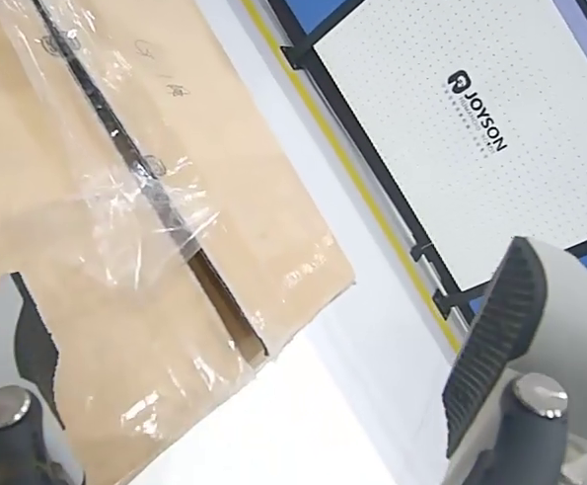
Prompt: The spot at pixel <375, 174> vs the spot at pixel <115, 2>, which is nearer the lens? Reply in plain English.
Response: The spot at pixel <115, 2> is closer.

Prompt: Tell me the distance between the camera and the spot at pixel <487, 263>. Reply in plain English.
Response: About 233.4 centimeters from the camera.

Prompt: Is the spot at pixel <38, 295> at less than 30 centimeters from the camera? Return a boolean.
Response: True

Prompt: Is the spot at pixel <357, 111> or the spot at pixel <217, 452> the nearer one? Reply in plain English.
Response: It's the spot at pixel <217, 452>.

Prompt: i need the depth for the spot at pixel <201, 139>
Reply in plain English.
Response: Close to 23.0 centimeters.

